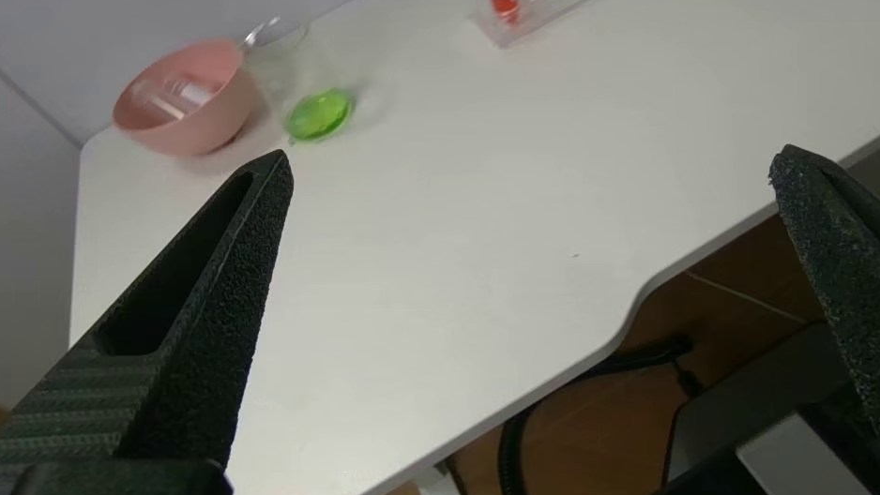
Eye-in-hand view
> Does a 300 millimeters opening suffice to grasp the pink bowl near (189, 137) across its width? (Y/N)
Y.
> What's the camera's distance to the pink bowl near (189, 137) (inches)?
23.8 inches.
